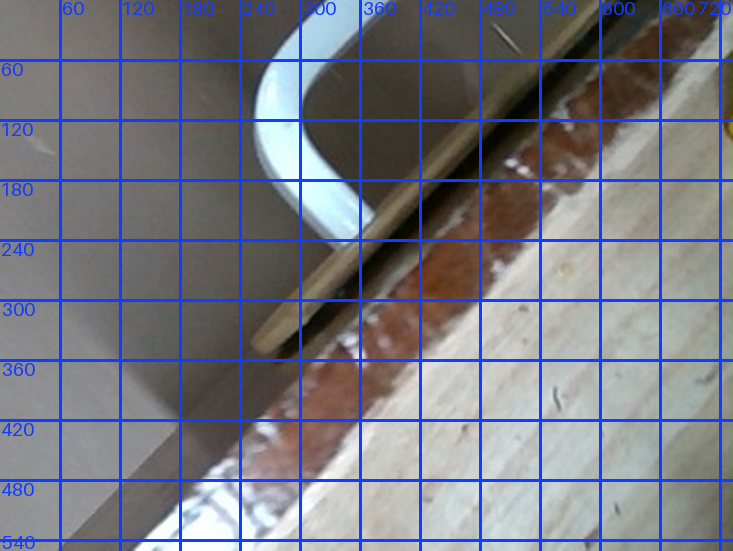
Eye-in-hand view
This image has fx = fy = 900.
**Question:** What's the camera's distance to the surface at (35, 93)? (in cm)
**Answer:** About 29.2 centimetres.

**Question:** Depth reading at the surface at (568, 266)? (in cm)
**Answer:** About 19.2 centimetres.

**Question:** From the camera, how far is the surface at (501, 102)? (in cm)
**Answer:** About 13.5 centimetres.

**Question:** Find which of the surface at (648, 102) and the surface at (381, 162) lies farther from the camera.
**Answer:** The surface at (381, 162).

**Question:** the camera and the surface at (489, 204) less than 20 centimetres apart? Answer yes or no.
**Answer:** Yes.

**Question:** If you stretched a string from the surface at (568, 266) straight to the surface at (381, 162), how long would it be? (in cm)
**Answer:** About 12.9 centimetres.

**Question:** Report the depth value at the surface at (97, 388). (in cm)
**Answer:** About 29.3 centimetres.

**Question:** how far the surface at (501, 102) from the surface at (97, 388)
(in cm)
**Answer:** About 20.1 centimetres.

